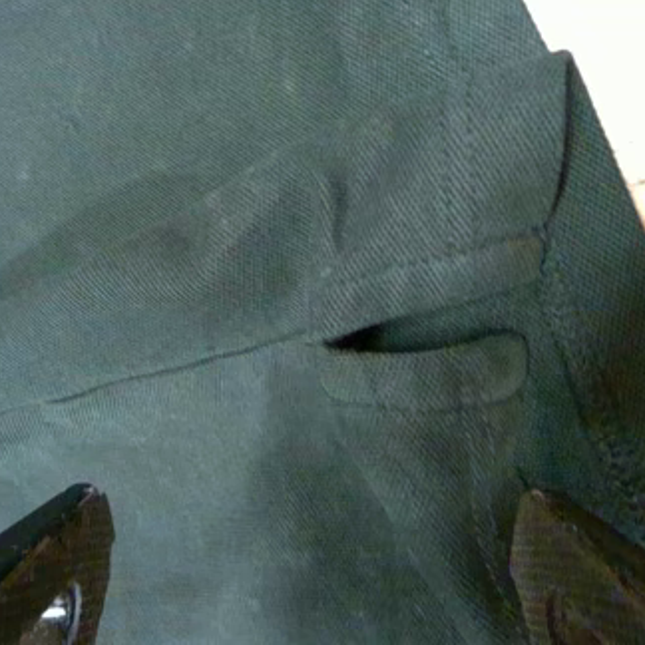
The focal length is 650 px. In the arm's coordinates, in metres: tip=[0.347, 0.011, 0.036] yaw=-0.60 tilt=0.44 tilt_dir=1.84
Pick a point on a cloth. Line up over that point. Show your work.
Cloth: at (160, 219)
Going straight down, the gripper lands at: (375, 431)
Offset right in the picture ≈ -0.052 m
Offset up in the picture ≈ 0.041 m
Picture right, in the arm's axes = (cos(yaw), sin(yaw)) = (cos(-0.60), sin(-0.60)) = (0.825, -0.565)
Picture up, in the arm's axes = (-sin(yaw), cos(yaw)) = (0.565, 0.825)
Move = offset right * picture right + offset up * picture up = -0.052 * (0.825, -0.565) + 0.041 * (0.565, 0.825) = (-0.020, 0.063) m
Goal = tip + move = (0.347, 0.011) + (-0.020, 0.063) = (0.327, 0.074) m
Distance to move = sqrt((-0.020)^2 + 0.063^2) = 0.066 m
Lined up to begin with (within 0.02 m)? 0.066 >= 0.02, so no
